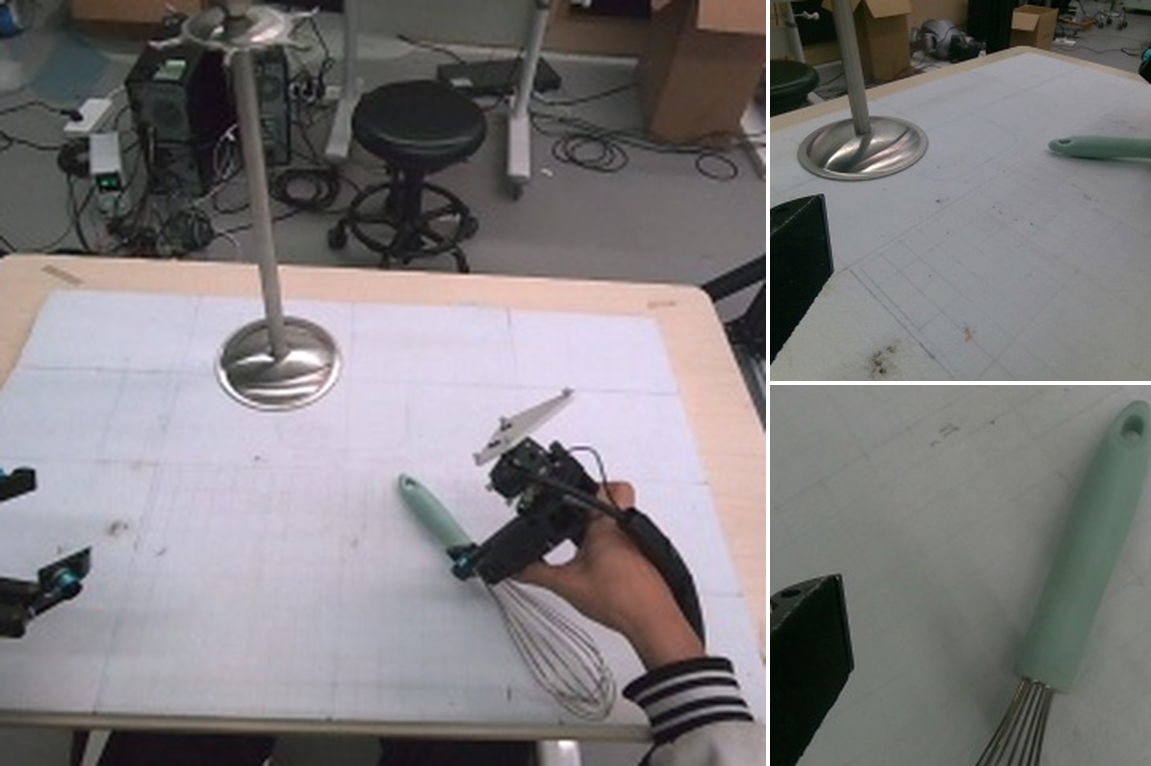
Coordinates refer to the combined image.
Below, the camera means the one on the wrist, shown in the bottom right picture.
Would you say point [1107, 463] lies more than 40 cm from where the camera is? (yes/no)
No.
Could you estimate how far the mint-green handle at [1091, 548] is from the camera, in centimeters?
Approx. 15.4 cm.
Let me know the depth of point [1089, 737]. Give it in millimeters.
Approx. 161 mm.
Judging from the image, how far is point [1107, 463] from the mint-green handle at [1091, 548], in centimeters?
Approx. 3.7 cm.
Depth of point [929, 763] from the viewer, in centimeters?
Approx. 17.0 cm.
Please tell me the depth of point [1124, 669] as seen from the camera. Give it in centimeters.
Approx. 16.3 cm.
